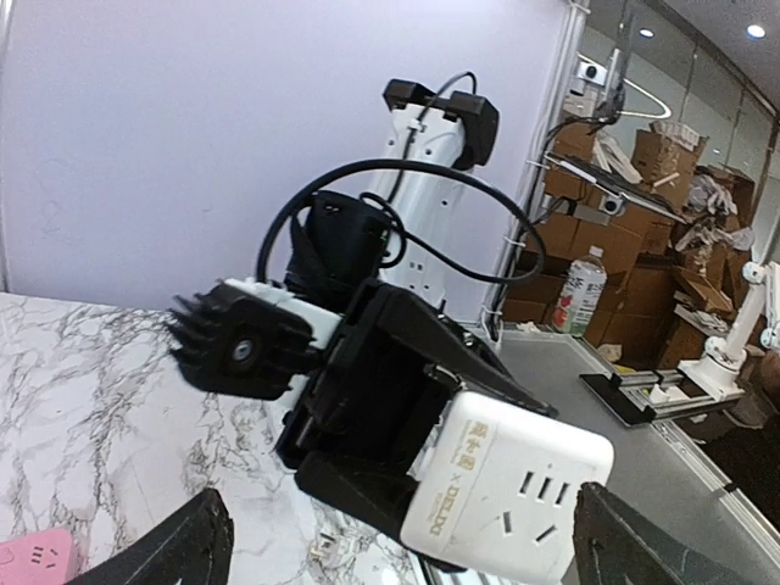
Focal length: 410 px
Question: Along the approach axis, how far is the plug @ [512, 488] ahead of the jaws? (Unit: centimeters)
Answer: 1.9 centimeters

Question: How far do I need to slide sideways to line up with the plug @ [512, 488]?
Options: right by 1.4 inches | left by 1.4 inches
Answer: right by 1.4 inches

